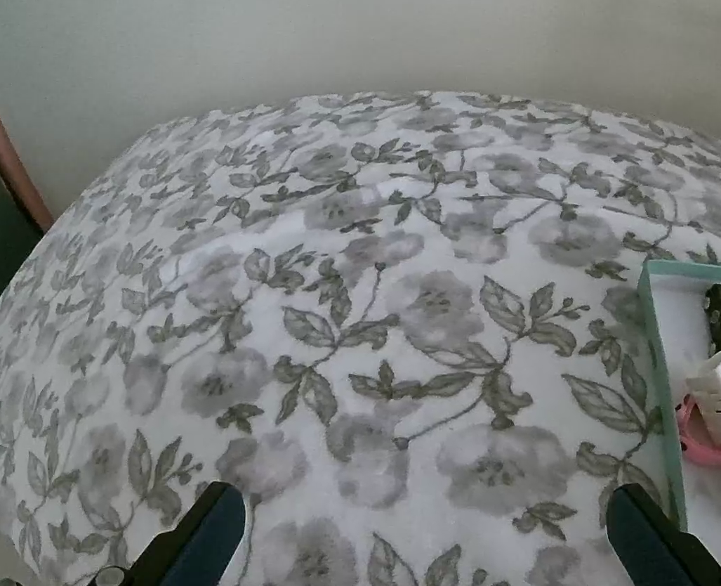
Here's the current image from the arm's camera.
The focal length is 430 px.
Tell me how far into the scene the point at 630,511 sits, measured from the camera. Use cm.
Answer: 7.9
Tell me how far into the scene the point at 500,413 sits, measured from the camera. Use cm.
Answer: 24.2
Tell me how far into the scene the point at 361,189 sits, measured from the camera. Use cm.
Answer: 40.5
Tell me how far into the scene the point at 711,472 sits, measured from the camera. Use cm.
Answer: 17.6
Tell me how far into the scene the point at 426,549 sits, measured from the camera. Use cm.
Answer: 19.9
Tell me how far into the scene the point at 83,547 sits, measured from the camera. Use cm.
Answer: 23.8
